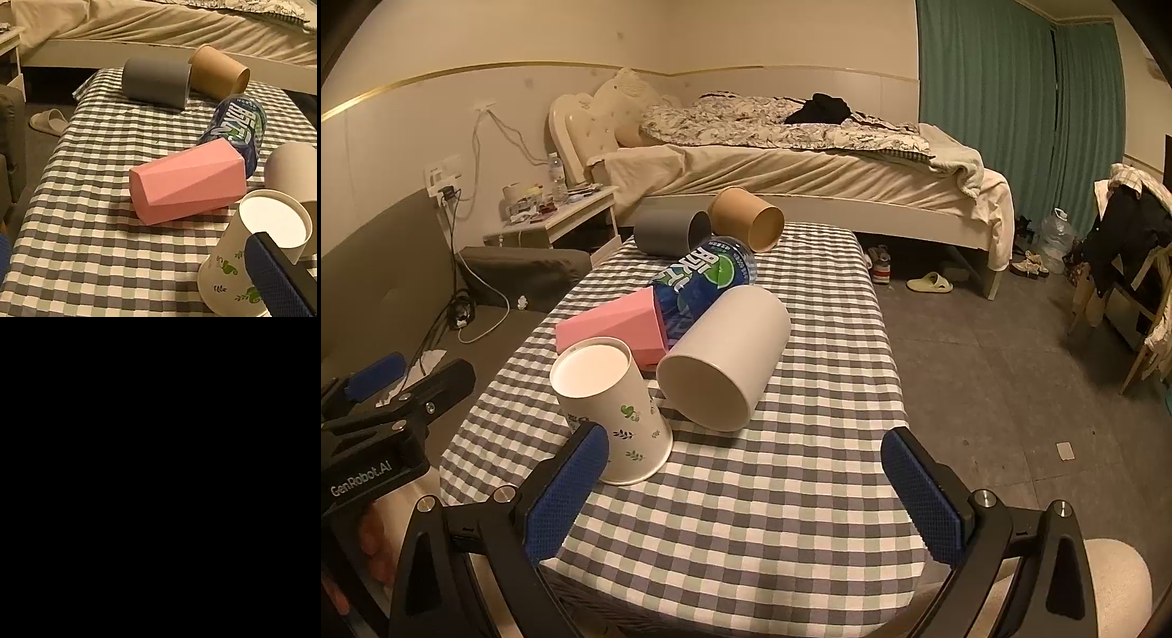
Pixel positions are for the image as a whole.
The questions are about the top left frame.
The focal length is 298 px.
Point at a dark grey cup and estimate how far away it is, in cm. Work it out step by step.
Position in the image: (157, 83)
Opposite edges: (122, 79), (189, 86)
Span in the image = sqrt((189 - 122)^2 + (86 - 79)^2) = 67 px
True span: about 10.1 cm
Distance from the camera = focal length * true span / span in the image = 298 * 10.1 / 67 = 44.9 cm
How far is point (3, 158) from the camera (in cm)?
68.8
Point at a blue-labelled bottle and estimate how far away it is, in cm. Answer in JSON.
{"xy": [237, 124], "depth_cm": 28.8}
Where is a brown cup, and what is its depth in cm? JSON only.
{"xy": [220, 74], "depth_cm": 44.1}
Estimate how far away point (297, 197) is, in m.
0.204
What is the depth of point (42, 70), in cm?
162.7
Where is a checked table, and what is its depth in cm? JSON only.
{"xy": [119, 284], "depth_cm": 20.8}
